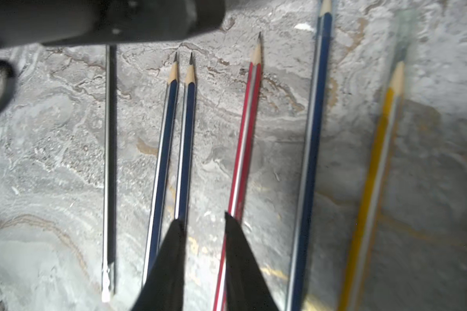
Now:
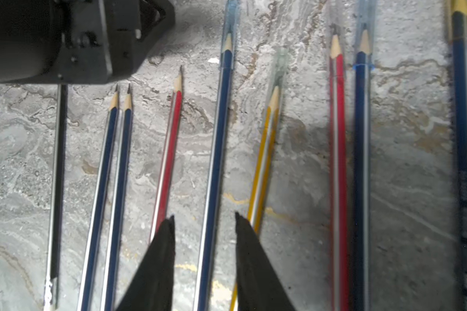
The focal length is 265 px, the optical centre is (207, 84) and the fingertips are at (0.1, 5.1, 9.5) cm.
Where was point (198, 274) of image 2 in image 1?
[289, 283]
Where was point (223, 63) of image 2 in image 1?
[321, 30]
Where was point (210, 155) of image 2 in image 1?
[302, 144]
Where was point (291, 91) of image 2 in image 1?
[419, 69]
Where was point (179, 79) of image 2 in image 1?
[257, 48]
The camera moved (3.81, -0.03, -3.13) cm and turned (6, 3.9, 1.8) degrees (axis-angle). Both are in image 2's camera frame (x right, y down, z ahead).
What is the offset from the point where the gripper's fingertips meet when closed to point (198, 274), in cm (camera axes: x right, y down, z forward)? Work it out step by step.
Match in image 1: (289, 283)
Lens distortion: small
Corrected for the turn = (289, 283) rotated by (-6, -3.9, -1.8) degrees = (283, 323)
Disparity in x = 283 - 198 = 85 px
Pixels from centre = 283 - 207 = 76 px
Depth = (focal length * move right - pixels from centre * move ahead) / disparity = (265 * 3.81 - 76 * (-3.13)) / 85 = (1009.65 - (-237.88)) / 85 = 1247.53 / 85 = 14.7 cm
Right of the camera: about -0.5 cm
Down from the camera: about 9.9 cm
From the fingertips = (right, down, depth) - fingertips = (-0.5, 9.9, 14.7) - (0.1, 5.1, 9.5) = (-0.6, 4.8, 5.2) cm
Would closing now pinch that exact spot? no
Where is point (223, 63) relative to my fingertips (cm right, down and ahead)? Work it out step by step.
Match in image 1: (321, 30)
Lens distortion: small
Corrected for the turn = (321, 30) rotated by (-6, -3.9, -1.8) degrees = (297, 56)
Disparity in x = 297 - 223 = 74 px
Pixels from centre = 297 - 207 = 90 px
Depth = (focal length * move right - pixels from centre * move ahead) / disparity = (265 * 3.81 - 90 * (-3.13)) / 74 = (1009.65 - (-281.7)) / 74 = 1291.35 / 74 = 17.5 cm
Right of the camera = (x - centre x) * depth / focal length = (223 - 207) * 17.5 / 265 = 1.1 cm
Down from the camera = (y - centre y) * depth / focal length = (63 - 84) * 17.5 / 265 = -1.4 cm
From the fingertips = (right, down, depth) - fingertips = (1.1, -1.4, 17.5) - (0.1, 5.1, 9.5) = (1.0, -6.5, 8.0) cm
Would closing now pinch that exact spot? no
